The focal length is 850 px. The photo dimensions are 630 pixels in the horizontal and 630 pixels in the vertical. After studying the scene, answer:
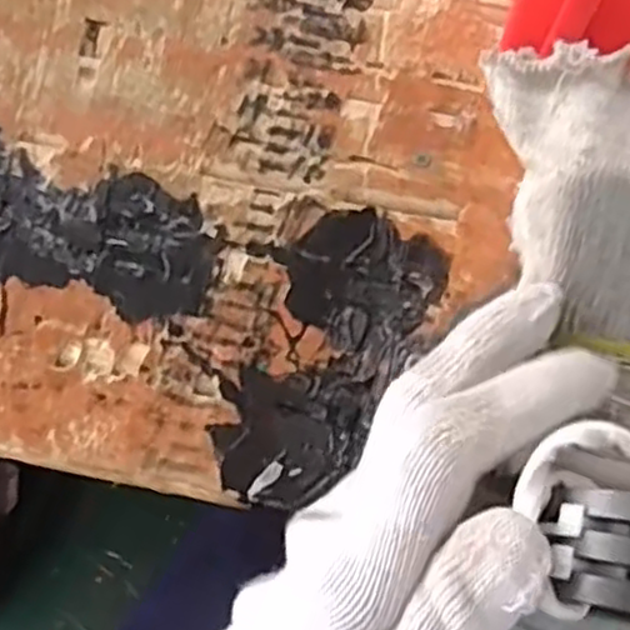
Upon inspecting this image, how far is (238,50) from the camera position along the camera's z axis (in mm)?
444

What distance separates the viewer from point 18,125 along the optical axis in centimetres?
43.0

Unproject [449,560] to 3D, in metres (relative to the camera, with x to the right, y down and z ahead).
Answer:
(0.036, 0.066, 0.223)

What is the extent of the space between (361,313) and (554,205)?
0.403 feet

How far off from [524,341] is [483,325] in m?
0.01

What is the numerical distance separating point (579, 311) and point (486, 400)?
6.3 cm

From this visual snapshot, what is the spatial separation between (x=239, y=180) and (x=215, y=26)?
88 mm

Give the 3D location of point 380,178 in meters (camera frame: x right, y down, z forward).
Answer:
(0.032, -0.066, 0.423)

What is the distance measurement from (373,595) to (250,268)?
214 millimetres

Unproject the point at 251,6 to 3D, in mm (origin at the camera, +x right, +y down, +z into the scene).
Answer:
(-34, -159, 454)

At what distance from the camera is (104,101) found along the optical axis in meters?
0.44

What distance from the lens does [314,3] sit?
45.5cm

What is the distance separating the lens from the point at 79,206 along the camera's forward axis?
41.6 cm

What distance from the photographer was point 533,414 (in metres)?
0.24

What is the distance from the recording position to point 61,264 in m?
0.41

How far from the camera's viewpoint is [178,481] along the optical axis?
380mm

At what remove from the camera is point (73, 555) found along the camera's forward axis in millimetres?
1156
